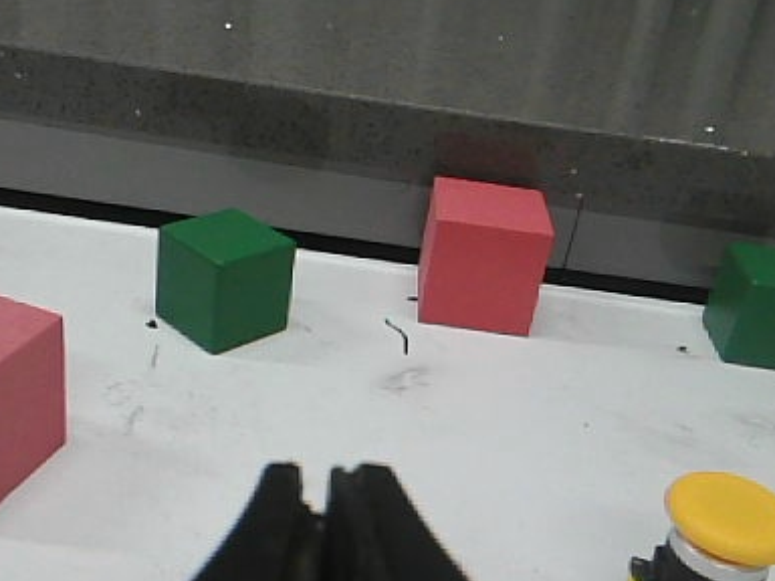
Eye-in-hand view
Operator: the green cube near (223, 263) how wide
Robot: roughly 2.5 inches
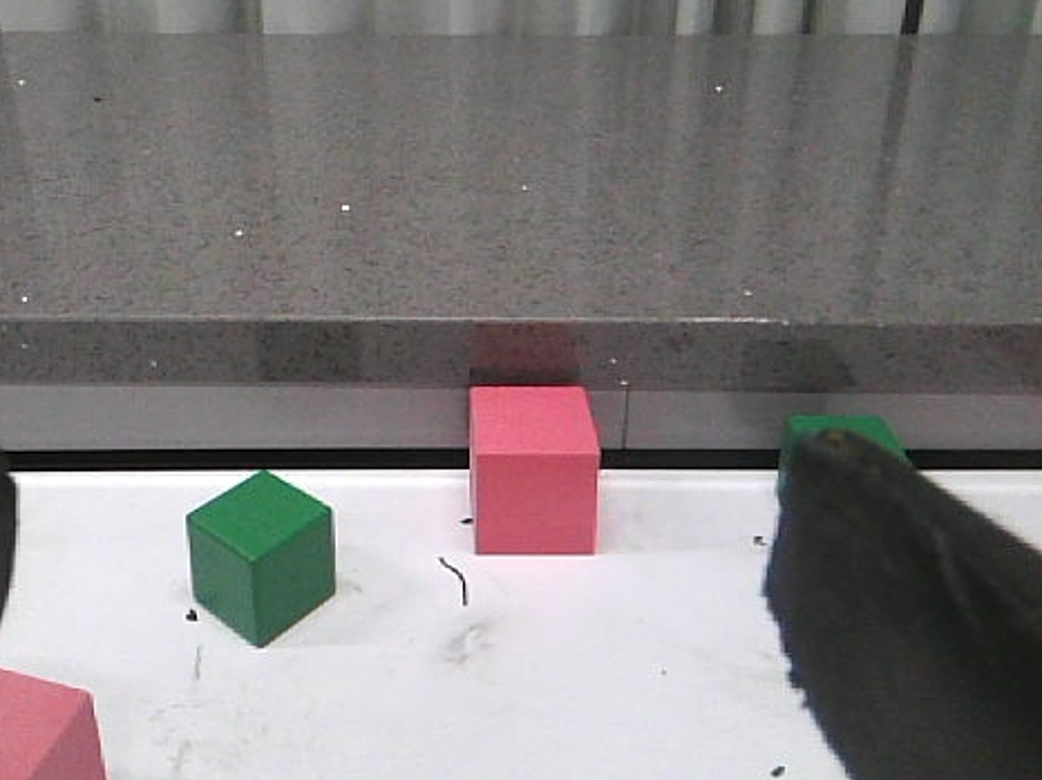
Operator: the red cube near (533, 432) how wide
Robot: roughly 2.4 inches
